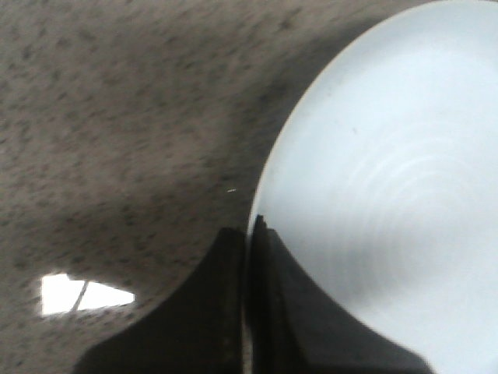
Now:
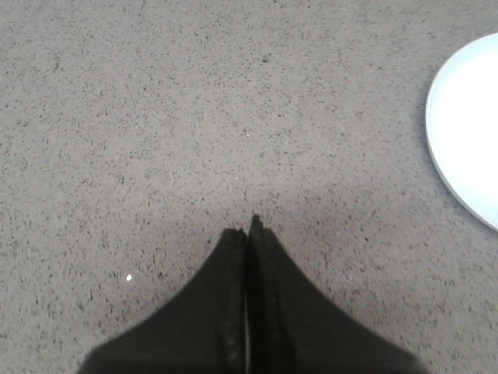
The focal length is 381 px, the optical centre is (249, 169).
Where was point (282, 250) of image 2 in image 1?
on the gripper
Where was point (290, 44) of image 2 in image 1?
out of view
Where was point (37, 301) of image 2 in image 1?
out of view
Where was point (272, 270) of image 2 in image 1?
on the gripper
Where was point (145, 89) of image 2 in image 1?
[19, 56]
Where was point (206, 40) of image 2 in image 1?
out of view
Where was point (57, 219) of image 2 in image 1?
out of view
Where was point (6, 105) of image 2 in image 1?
out of view
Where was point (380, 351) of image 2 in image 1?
on the gripper
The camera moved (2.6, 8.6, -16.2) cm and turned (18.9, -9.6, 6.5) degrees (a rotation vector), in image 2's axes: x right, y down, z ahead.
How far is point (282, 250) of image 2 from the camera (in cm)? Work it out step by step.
Same point in image 1: it moves with the camera, so can't triangulate
Estimated depth ~ 10.4 cm
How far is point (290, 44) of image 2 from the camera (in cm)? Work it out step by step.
Same point in image 1: out of view, so can't triangulate
Estimated depth ~ 34.1 cm
